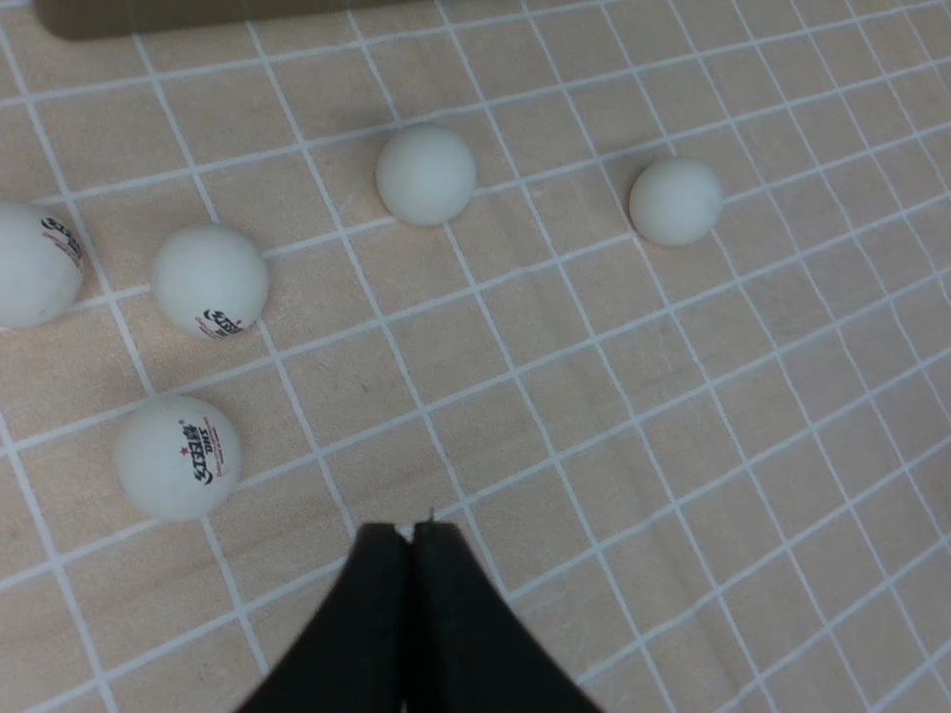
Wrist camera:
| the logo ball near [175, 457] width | 0.04m |
